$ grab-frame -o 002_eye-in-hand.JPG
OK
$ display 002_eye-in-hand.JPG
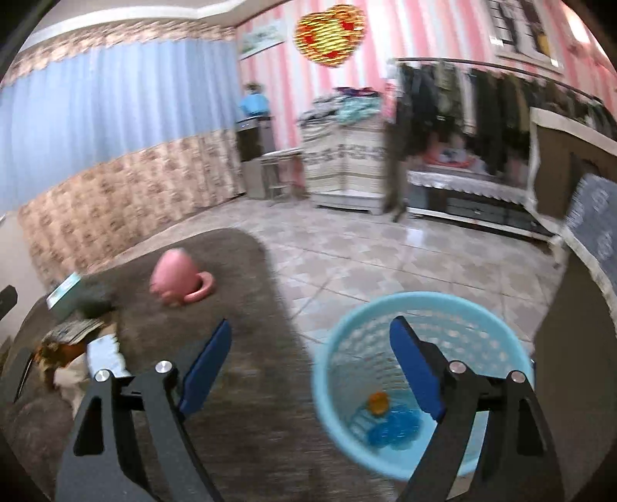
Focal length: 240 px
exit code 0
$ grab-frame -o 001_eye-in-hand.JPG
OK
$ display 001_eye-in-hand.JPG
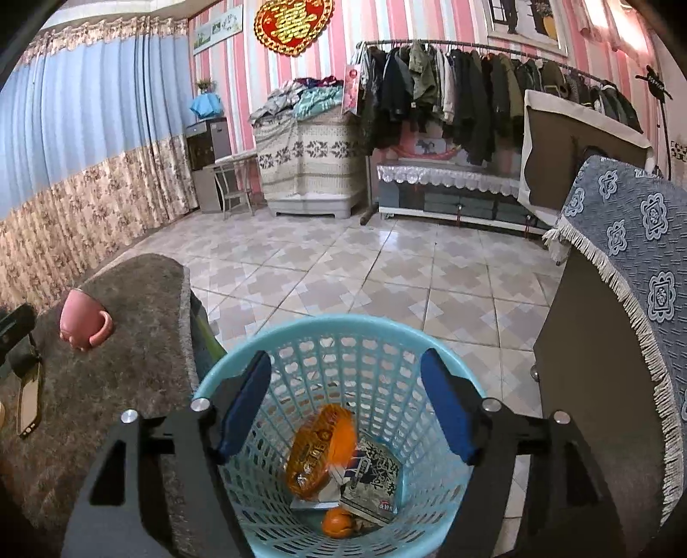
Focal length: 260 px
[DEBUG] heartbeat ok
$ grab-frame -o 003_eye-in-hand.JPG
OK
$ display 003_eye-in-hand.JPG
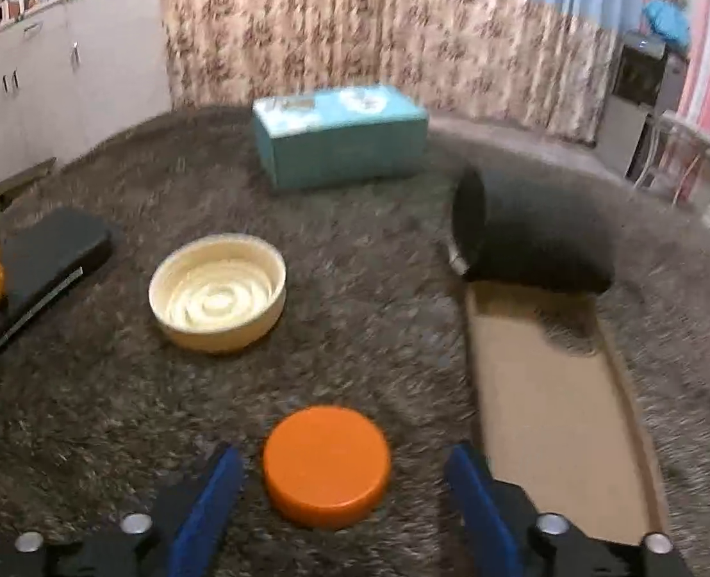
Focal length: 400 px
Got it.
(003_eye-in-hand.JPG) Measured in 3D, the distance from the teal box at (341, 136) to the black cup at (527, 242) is 137 mm.
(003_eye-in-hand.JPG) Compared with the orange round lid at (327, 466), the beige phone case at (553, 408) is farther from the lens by 31 mm.
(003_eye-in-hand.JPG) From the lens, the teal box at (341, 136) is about 242 mm away.
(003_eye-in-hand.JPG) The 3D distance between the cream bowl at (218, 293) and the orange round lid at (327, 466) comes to 100 mm.
